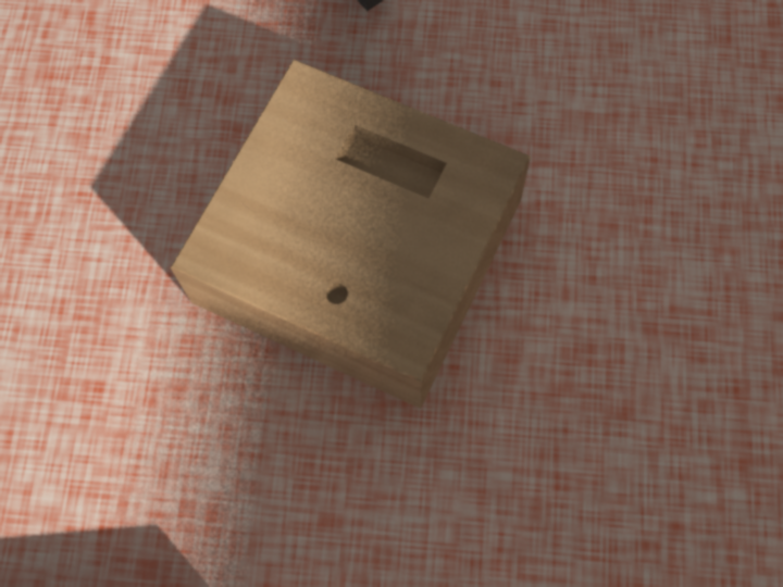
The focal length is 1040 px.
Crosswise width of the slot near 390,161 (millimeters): 14
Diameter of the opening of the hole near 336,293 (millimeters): 7
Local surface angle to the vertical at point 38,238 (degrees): 90
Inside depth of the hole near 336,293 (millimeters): 5
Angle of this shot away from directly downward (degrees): 20
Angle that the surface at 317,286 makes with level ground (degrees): 0
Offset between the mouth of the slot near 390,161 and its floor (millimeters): 9
